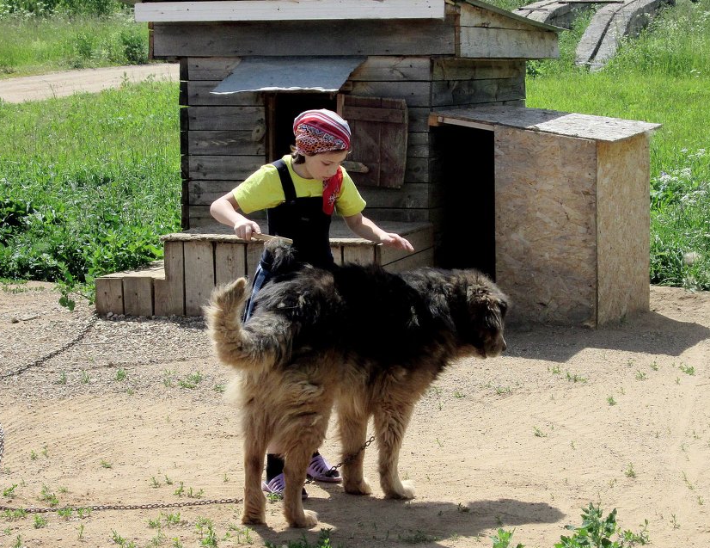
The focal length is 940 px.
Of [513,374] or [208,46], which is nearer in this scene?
[513,374]

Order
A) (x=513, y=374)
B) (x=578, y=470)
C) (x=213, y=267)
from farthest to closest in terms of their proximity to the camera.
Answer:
(x=213, y=267)
(x=513, y=374)
(x=578, y=470)

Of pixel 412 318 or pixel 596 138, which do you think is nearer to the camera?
pixel 412 318

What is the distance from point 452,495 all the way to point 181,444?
1698 mm

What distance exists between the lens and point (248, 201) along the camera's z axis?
14.7ft

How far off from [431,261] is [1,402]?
412 centimetres

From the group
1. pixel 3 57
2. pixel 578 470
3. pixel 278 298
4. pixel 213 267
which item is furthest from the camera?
pixel 3 57

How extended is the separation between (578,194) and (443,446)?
3.06 meters

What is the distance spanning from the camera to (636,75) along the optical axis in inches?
766

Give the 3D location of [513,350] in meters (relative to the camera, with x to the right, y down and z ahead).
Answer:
(1.27, 0.61, 7.57)

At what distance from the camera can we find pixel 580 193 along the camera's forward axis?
7777mm

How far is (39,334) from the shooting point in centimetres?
791

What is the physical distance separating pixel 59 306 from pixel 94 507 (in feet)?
14.7

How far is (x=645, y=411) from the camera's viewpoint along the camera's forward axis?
20.0ft

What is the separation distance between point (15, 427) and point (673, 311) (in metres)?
5.68

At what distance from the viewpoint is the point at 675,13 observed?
2538 cm

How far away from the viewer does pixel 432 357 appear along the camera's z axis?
473 cm

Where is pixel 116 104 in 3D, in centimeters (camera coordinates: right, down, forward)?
(-472, -335, 1866)

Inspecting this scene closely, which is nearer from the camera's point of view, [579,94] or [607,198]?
[607,198]

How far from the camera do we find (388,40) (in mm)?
8464

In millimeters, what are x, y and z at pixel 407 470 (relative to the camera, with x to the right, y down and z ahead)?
(291, 1075, 5217)

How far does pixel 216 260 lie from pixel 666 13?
20.6 meters

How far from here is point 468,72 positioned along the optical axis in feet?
30.4
